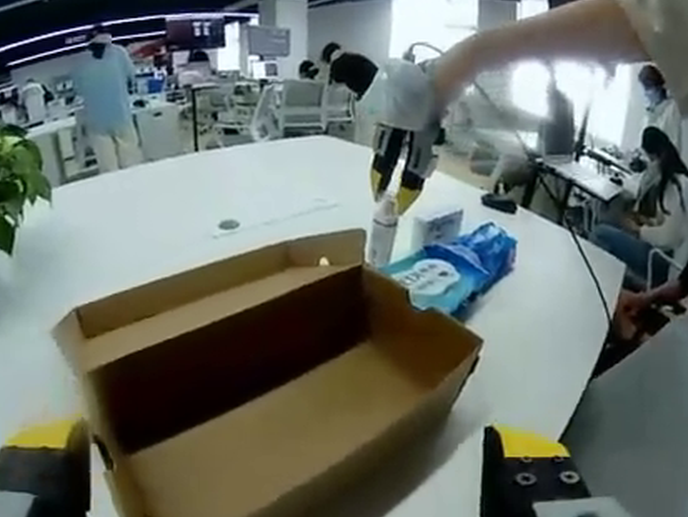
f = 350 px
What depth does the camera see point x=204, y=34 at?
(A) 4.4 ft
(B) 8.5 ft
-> B
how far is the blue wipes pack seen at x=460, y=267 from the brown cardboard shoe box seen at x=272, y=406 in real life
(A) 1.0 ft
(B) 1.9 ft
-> A
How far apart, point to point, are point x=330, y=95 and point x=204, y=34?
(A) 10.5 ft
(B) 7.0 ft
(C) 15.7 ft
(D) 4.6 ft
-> D
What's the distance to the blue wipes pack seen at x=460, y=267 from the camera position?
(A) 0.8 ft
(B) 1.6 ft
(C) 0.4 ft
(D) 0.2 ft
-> B
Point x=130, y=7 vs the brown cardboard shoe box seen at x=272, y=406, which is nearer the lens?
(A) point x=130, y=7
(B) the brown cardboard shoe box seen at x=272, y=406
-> B
